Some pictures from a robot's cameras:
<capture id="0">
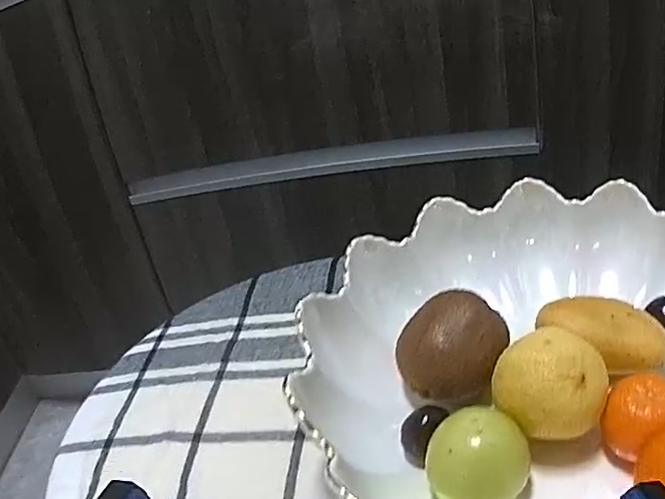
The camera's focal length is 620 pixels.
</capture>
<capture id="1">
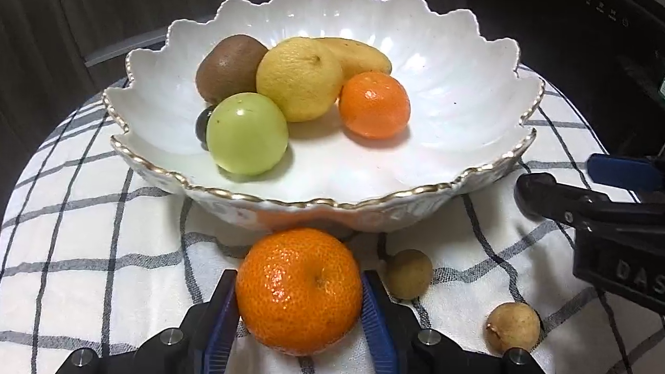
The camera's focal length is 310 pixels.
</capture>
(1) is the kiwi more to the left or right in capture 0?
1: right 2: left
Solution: 1: right
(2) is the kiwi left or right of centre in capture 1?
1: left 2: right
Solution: 1: left
